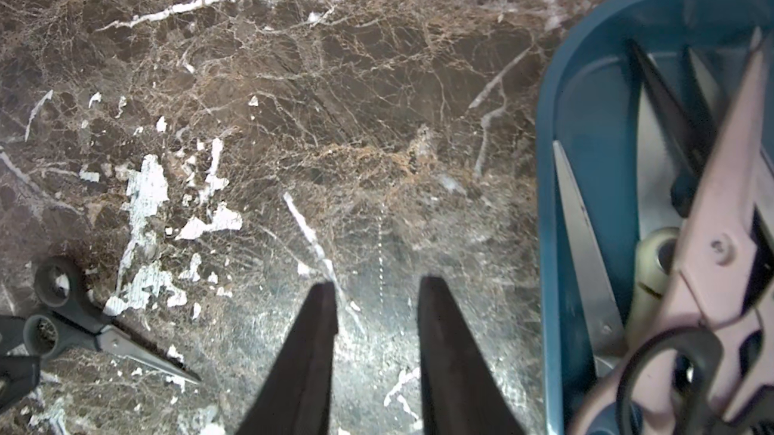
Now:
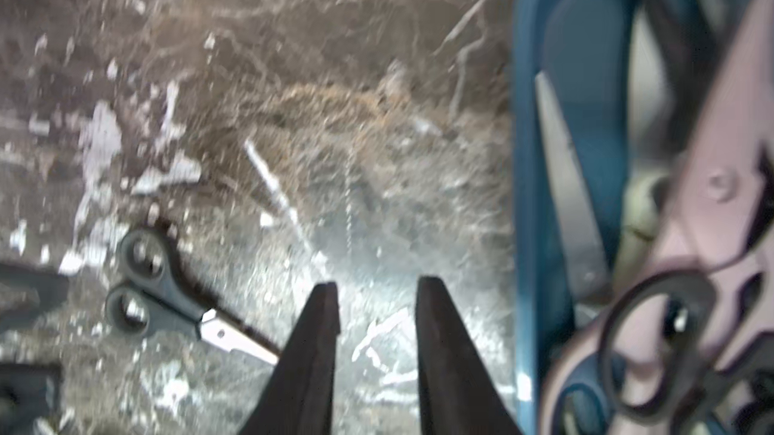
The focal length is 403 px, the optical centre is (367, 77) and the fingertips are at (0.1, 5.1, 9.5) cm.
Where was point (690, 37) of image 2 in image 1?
[688, 112]
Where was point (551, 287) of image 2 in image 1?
[572, 339]
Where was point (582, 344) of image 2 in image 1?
[602, 393]
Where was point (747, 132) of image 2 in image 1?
[741, 202]
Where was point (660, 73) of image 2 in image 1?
[663, 144]
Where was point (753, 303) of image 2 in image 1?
[754, 359]
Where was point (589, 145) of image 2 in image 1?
[602, 207]
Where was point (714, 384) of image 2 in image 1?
[722, 433]
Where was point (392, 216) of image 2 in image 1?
[421, 267]
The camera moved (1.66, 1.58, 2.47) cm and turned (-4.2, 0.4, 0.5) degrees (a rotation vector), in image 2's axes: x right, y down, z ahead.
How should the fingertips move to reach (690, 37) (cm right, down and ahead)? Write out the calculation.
Same point in image 1: (688, 112)
Lens distortion: small, but non-square pixels can throw off triangulation
Depth ≈ 16.0 cm
Right of the camera = (x − centre x) × depth ÷ focal length = (690 − 367) × 16.0 ÷ 403 = 12.8 cm
Down from the camera = (y − centre y) × depth ÷ focal length = (37 − 77) × 16.0 ÷ 403 = -1.6 cm
From the fingertips = (right, down, depth) − fingertips = (12.8, -1.6, 16.0) − (0.1, 5.1, 9.5) = (12.7, -6.7, 6.5) cm
Is that point where the fingertips would close? no
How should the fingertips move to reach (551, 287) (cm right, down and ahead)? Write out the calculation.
Same point in image 1: (572, 339)
Lens distortion: small, but non-square pixels can throw off triangulation
Depth ≈ 16.5 cm
Right of the camera ≈ 7.6 cm
Down from the camera ≈ 8.1 cm
From the fingertips = (right, down, depth) − fingertips = (7.6, 8.1, 16.5) − (0.1, 5.1, 9.5) = (7.5, 3.0, 7.0) cm
Is that point where the fingertips would close? no
